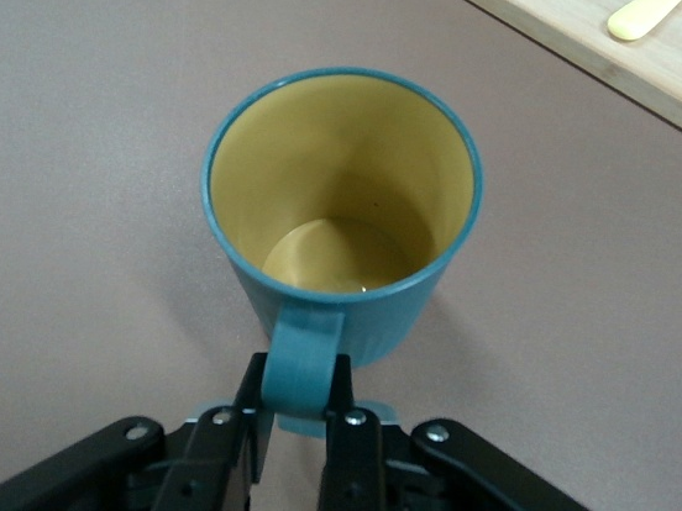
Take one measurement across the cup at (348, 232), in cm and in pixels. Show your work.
Actual size: about 7.2 cm
Endpoints: (235, 268), (481, 192)
Size in the image = sqrt((481 - 235)^2 + (268 - 192)^2) = 257 px
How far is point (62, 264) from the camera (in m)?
0.228
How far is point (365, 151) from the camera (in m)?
0.186
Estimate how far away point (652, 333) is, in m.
0.214
